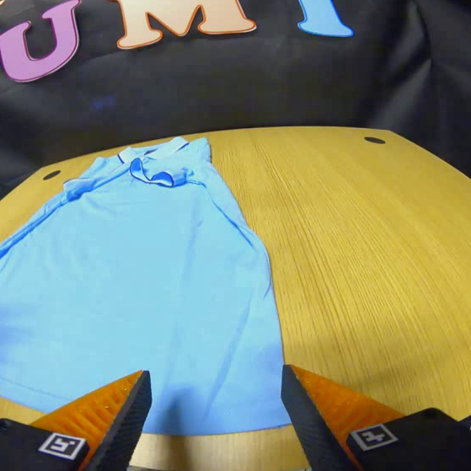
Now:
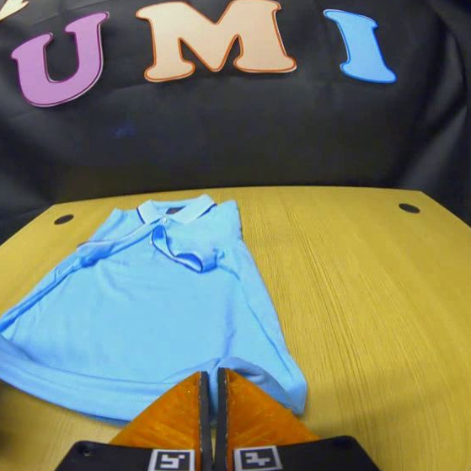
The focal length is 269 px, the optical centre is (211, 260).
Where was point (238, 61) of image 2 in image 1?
[201, 26]
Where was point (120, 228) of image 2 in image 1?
[103, 169]
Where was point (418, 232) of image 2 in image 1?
[385, 160]
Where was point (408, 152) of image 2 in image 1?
[373, 97]
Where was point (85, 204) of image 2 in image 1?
[71, 161]
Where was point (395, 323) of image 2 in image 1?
[356, 215]
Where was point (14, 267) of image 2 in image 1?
[8, 216]
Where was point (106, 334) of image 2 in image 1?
[89, 242]
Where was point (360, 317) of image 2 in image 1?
[320, 210]
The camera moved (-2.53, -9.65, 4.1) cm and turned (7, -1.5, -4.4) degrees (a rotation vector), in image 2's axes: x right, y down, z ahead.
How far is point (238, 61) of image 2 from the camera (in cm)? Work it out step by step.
Match in image 1: (201, 26)
Lens distortion: too large to triangulate
Depth ≈ 45.9 cm
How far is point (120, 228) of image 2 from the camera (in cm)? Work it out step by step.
Match in image 1: (103, 169)
Lens distortion: too large to triangulate
Depth ≈ 49.8 cm
